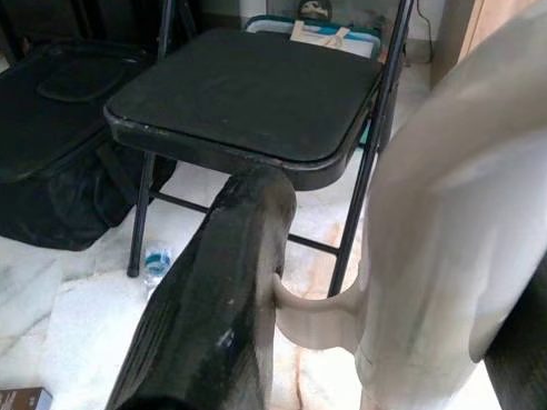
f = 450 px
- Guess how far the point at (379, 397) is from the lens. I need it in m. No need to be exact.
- 0.09 meters
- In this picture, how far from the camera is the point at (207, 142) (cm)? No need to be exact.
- 64 centimeters
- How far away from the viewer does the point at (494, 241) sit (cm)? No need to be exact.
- 6 centimeters
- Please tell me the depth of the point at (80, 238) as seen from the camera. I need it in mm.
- 1005 millimeters
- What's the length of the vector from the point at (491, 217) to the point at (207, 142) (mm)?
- 596 millimeters
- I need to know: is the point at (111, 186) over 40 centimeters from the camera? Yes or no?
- yes
